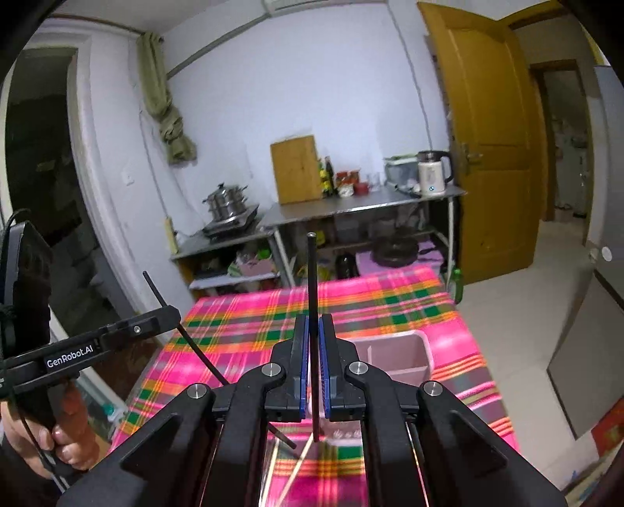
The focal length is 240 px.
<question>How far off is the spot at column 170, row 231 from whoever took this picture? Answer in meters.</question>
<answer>1.36 m</answer>
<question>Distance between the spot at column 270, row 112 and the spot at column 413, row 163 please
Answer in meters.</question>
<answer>1.01 m</answer>
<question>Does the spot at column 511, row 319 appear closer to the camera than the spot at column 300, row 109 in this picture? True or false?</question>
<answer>True</answer>
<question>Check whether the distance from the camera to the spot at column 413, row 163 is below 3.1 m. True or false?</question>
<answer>True</answer>
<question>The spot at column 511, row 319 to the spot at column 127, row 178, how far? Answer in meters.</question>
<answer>2.50 m</answer>
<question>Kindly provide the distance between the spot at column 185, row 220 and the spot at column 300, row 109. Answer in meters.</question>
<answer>1.14 m</answer>
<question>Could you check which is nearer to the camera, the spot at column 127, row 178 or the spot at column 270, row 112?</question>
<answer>The spot at column 127, row 178</answer>
